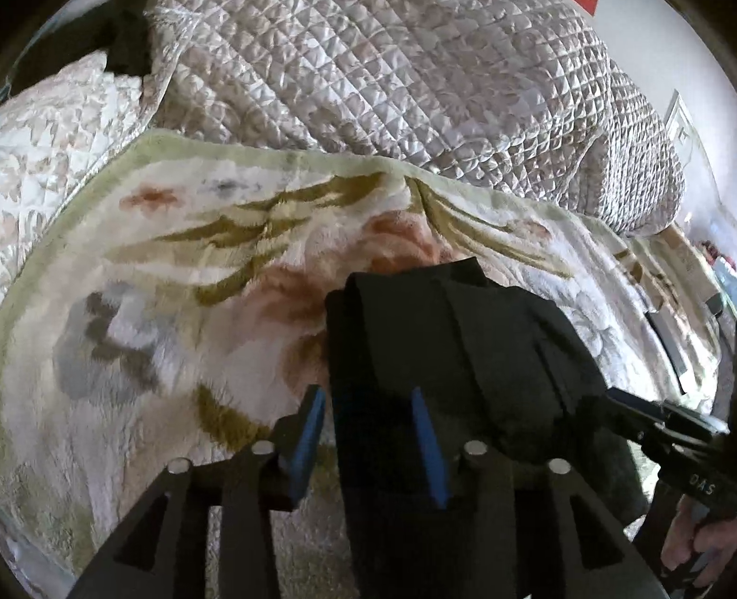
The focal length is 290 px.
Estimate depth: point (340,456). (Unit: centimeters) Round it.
roughly 12 cm
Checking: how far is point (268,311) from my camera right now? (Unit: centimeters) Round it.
roughly 18 cm
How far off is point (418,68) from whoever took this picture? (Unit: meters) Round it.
roughly 0.34 m
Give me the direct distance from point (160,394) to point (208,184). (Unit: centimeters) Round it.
roughly 23 cm
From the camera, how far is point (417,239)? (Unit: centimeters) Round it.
roughly 25 cm
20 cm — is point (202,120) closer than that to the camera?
no
